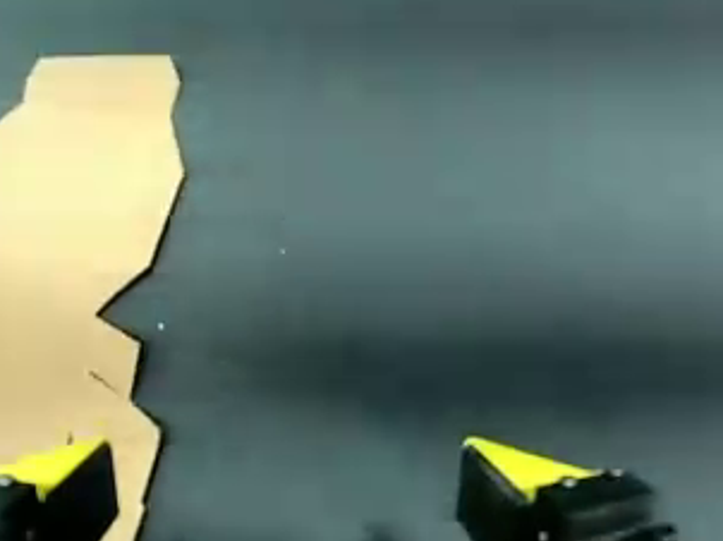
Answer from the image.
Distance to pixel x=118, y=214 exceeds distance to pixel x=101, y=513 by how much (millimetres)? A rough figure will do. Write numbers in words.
One hundred ninety-eight millimetres

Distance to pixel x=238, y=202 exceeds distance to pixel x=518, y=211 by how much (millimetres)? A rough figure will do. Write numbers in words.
Forty-five millimetres

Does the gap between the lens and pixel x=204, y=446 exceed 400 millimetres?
No

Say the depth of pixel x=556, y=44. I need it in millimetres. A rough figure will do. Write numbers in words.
Two hundred thirty-one millimetres

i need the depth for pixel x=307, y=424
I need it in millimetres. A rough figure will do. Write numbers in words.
Two hundred thirty-six millimetres

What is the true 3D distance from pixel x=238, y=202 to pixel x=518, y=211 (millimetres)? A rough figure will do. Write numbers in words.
One hundred forty-nine millimetres

